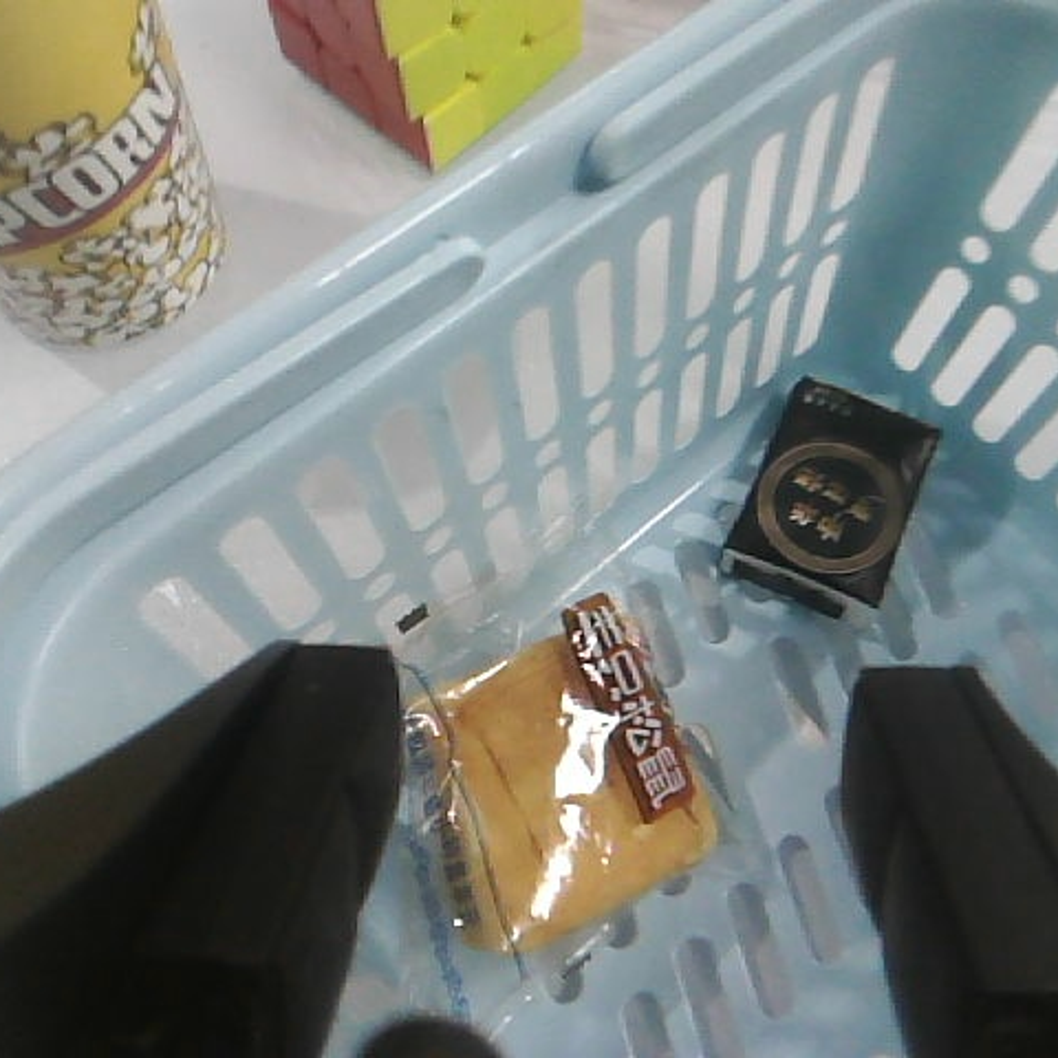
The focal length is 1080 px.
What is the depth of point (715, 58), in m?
0.231
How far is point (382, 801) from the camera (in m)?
0.107
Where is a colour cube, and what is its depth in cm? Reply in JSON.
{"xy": [430, 71], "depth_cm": 40.0}
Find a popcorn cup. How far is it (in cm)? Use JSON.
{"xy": [73, 188], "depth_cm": 32.7}
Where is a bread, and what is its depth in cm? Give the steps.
Pixel: (538, 787)
Edge pixels: (485, 679), (610, 911)
Size in the image = √((610 - 485)² + (911 - 679)²) = 264 px
True size ≈ 7.0 cm
Distance = focal length · true size / size in the image = 1080 · 7.0 / 264 = 28.6 cm
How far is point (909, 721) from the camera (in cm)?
10.1
